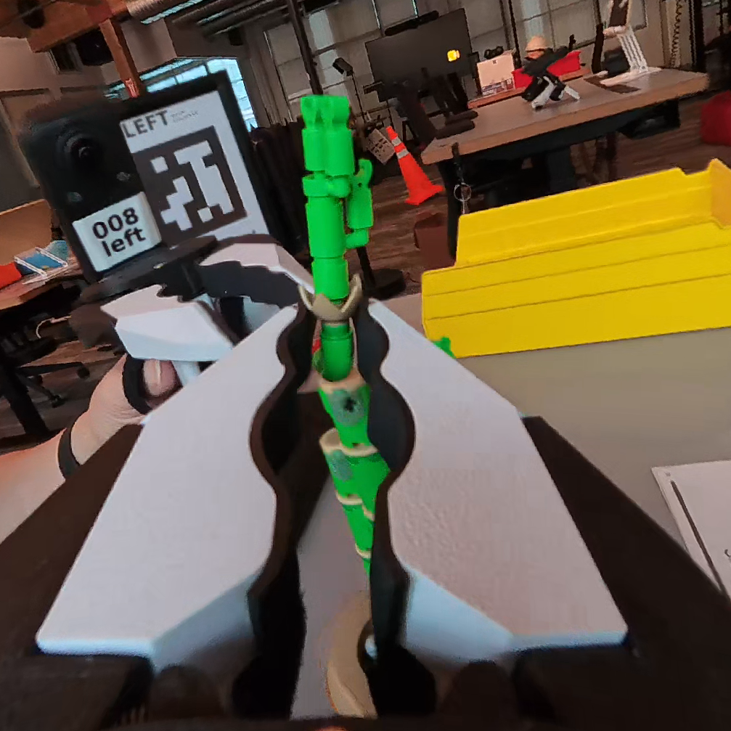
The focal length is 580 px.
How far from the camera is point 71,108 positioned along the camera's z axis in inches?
10.12

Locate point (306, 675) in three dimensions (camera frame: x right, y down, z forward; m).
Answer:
(-0.033, 0.166, 0.314)

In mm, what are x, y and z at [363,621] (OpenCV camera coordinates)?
(-2, 116, 268)

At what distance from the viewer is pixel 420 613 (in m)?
0.071

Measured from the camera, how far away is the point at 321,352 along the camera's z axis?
0.140 metres

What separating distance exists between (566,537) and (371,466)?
102 millimetres

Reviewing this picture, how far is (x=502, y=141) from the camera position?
1.669 meters

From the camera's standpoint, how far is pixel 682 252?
49.5 centimetres

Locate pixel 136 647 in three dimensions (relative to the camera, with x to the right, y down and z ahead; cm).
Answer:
(-2.5, 3.1, 6.3)

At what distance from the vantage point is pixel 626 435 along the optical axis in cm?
42.7

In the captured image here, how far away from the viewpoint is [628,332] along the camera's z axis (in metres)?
0.547

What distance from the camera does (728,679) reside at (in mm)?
62

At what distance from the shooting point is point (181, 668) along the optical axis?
61mm
